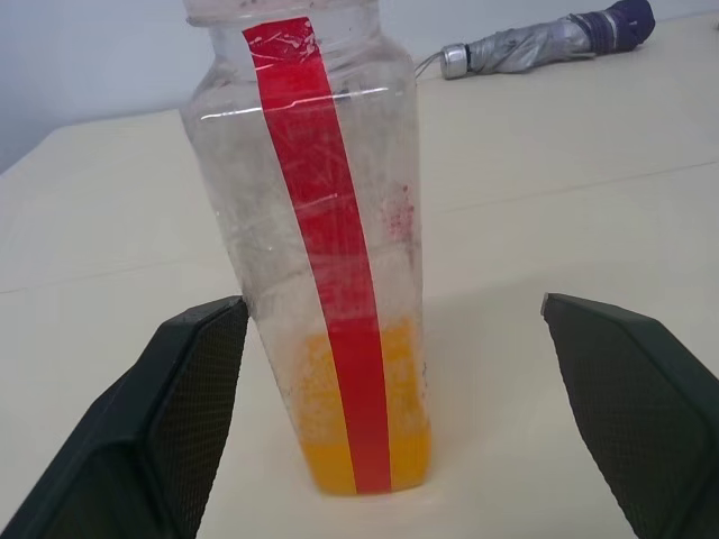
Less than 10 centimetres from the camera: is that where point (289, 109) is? Yep
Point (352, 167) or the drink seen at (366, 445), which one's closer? Point (352, 167)
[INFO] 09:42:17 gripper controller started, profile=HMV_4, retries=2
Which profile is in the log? HMV_4
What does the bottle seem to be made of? It seems to be made of clear plastic.
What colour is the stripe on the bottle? The stripe is red.
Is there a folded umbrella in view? Yes, at the back.
